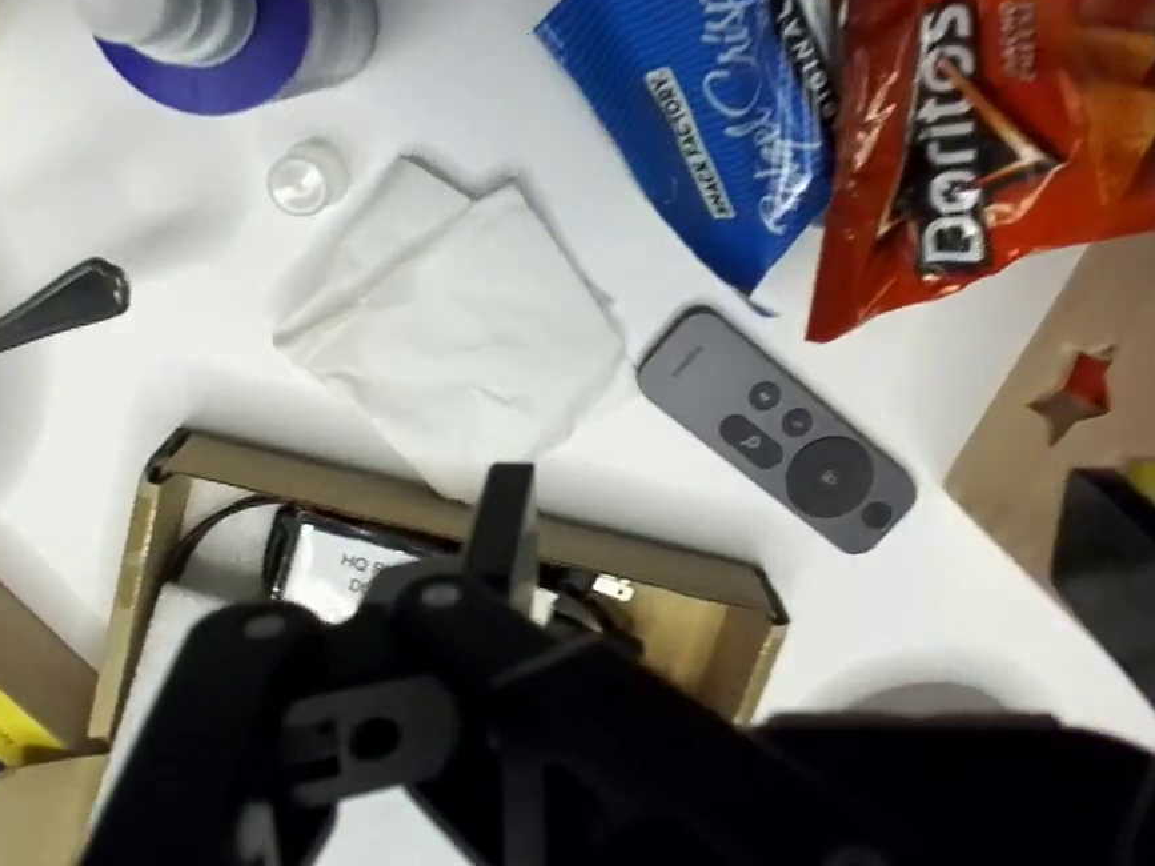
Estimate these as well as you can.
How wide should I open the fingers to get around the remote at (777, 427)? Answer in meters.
Around 0.05 m, I'd say.

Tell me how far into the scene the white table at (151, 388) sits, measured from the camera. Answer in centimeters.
Looks like 40 cm.

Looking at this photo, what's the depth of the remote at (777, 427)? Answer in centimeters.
I'd say 42 cm.

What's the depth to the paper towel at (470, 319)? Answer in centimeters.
That's 40 cm.

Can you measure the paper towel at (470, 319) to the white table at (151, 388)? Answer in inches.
Roughly 5 in in a straight line.

